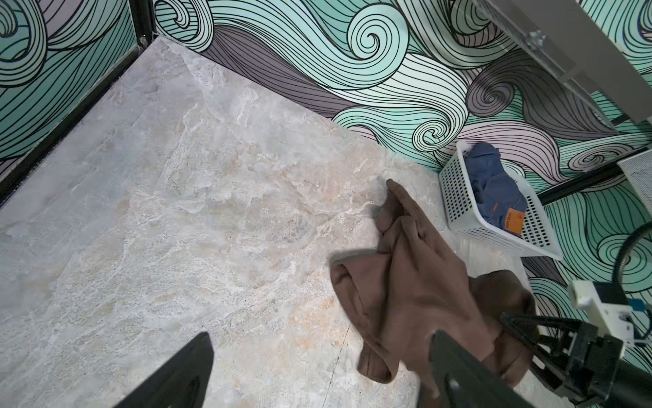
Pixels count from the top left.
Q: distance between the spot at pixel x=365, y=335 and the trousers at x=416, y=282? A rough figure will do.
Just about 5 inches.
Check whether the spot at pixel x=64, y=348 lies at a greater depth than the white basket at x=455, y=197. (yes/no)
No
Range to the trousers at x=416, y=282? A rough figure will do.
The camera is 15 inches from the trousers at x=416, y=282.
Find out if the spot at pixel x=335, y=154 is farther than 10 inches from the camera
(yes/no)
Yes
